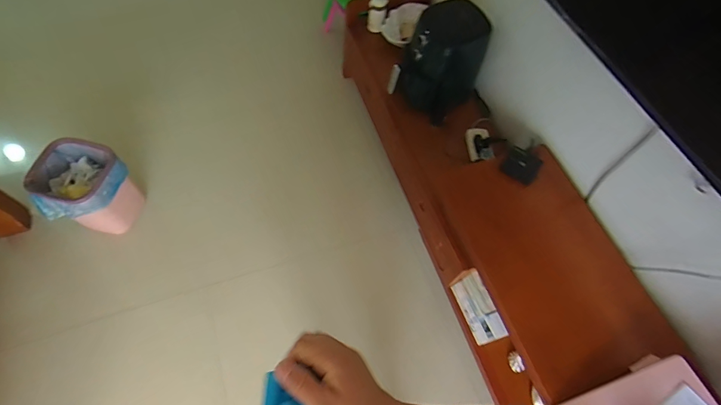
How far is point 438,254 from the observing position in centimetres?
130.6

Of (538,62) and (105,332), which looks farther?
(105,332)

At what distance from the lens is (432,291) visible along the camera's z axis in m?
1.391

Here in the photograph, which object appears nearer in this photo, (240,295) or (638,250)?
(638,250)

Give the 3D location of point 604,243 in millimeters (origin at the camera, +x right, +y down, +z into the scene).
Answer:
(716, 123, 1094)

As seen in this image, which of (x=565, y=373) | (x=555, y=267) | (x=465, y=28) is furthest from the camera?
(x=465, y=28)

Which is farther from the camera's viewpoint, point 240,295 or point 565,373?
point 240,295

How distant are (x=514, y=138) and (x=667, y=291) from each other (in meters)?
0.672

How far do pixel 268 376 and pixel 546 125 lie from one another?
3.821 ft

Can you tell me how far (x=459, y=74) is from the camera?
140.7 cm

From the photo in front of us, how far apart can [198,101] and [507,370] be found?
1957 mm

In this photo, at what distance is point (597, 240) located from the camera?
3.589ft

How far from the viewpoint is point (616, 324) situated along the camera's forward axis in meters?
1.031

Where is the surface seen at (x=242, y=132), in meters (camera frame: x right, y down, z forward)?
(-0.653, -0.384, 2.012)

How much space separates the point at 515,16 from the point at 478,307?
91.7 cm

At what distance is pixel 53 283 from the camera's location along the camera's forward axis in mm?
1433

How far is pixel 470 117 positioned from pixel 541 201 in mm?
537

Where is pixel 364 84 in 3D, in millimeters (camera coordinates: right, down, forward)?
(15, -506, 1604)

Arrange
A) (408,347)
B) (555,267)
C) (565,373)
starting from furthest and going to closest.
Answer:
1. (408,347)
2. (555,267)
3. (565,373)

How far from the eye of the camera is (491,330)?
1185mm

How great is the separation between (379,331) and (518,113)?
3.157 ft

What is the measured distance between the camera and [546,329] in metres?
1.003

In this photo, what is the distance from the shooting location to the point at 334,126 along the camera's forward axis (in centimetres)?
182.8
